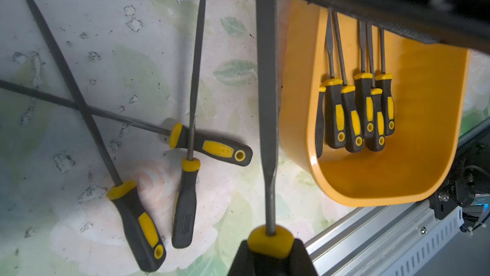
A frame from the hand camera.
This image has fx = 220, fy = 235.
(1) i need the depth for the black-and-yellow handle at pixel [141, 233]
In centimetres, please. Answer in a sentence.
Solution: The camera is separated from the black-and-yellow handle at pixel [141, 233] by 13.9 cm.
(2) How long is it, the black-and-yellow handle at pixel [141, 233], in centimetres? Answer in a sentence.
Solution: The actual length of the black-and-yellow handle at pixel [141, 233] is close to 5.8 cm.
